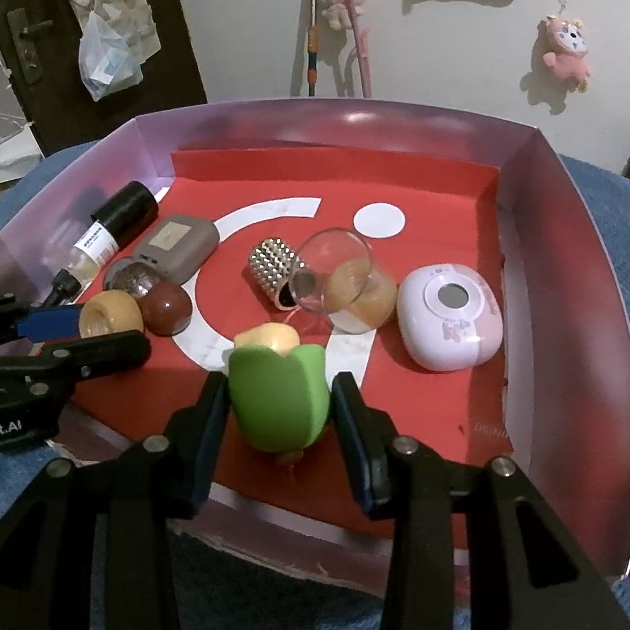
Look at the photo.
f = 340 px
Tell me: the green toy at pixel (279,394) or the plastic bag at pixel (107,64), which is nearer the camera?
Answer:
green toy
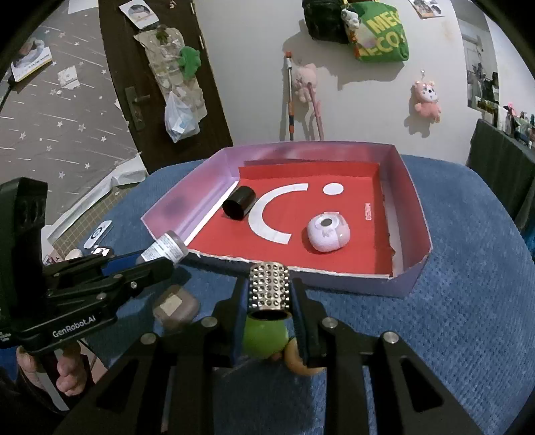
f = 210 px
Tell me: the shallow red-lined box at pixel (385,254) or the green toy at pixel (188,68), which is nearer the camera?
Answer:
shallow red-lined box
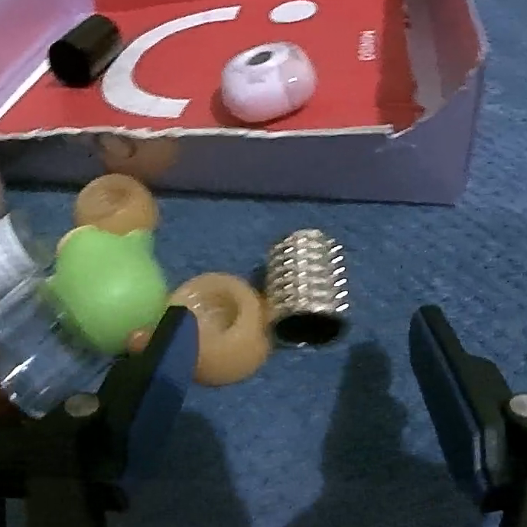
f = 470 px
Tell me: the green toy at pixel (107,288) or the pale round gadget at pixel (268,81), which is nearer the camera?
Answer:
green toy
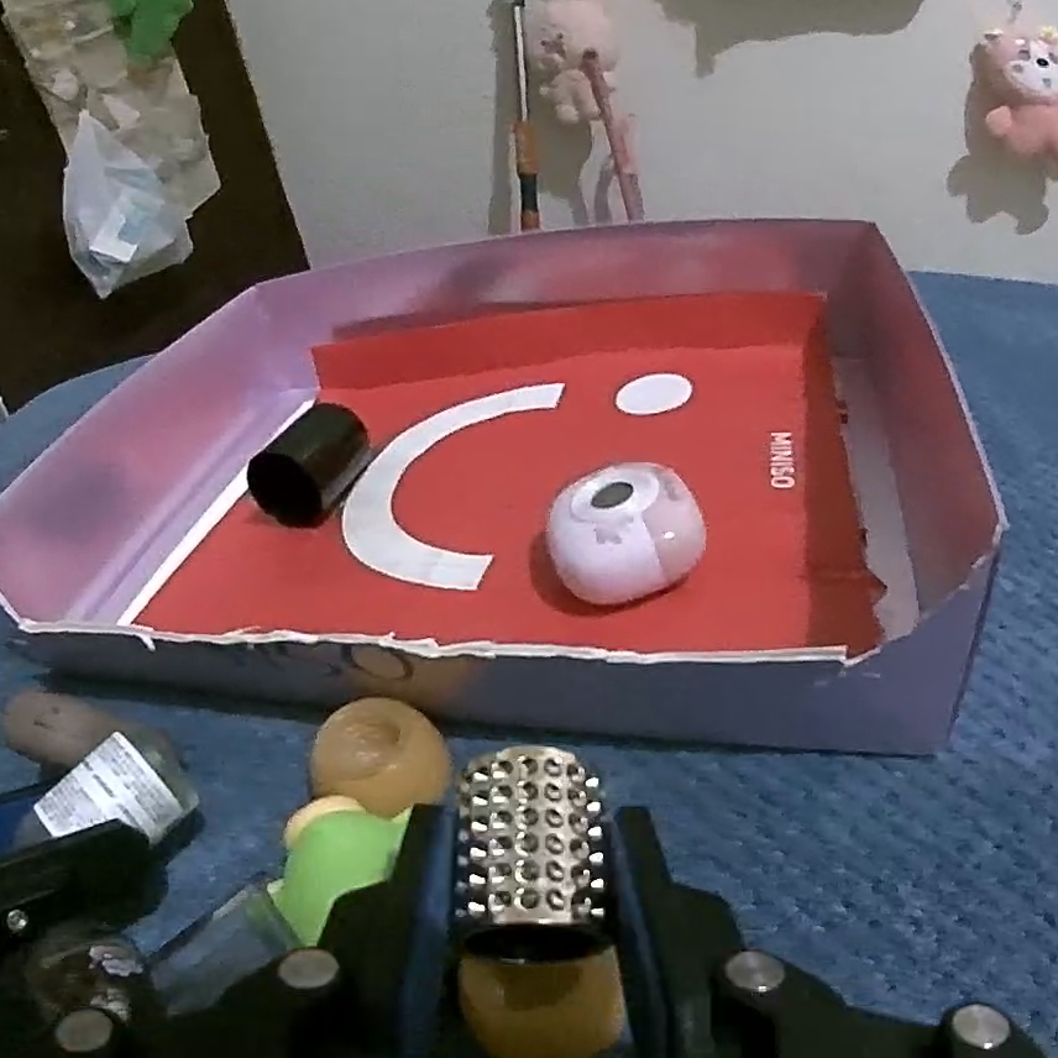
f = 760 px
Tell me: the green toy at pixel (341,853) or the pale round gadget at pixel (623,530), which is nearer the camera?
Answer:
green toy
